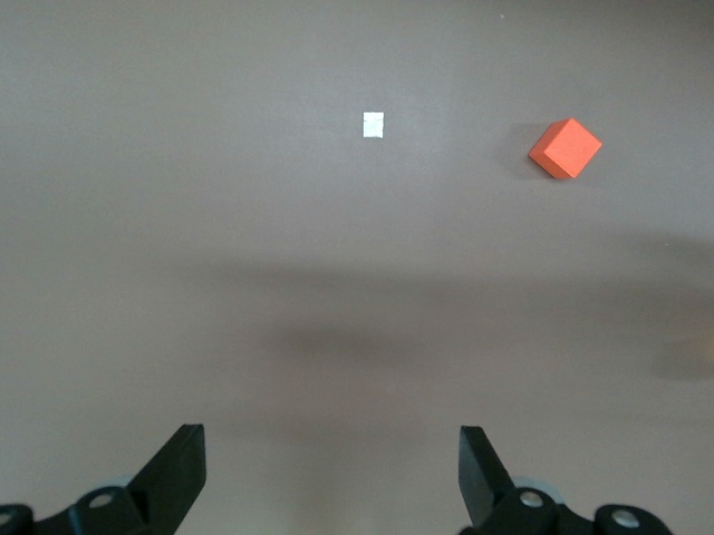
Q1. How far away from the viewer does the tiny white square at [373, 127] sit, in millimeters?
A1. 527 millimeters

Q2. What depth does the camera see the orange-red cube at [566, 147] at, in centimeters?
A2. 48.9 centimeters

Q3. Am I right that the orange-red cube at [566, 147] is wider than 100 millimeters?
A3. no

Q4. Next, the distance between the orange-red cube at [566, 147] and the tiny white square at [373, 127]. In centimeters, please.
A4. 22.5 centimeters

